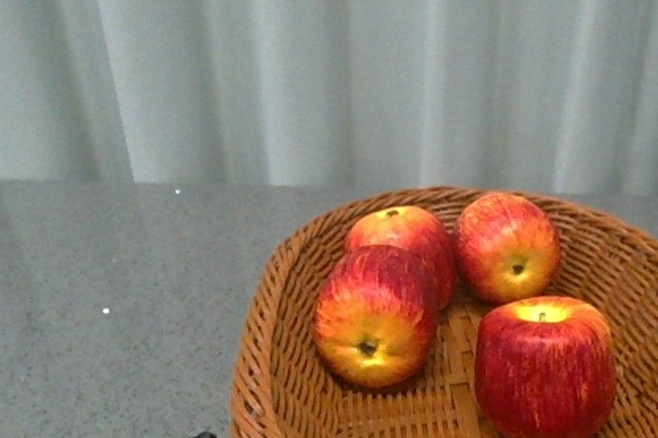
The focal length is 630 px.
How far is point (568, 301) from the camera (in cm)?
30.4
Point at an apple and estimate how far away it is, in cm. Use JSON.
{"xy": [544, 372], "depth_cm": 26.8}
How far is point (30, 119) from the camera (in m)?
0.654
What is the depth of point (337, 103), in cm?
65.8
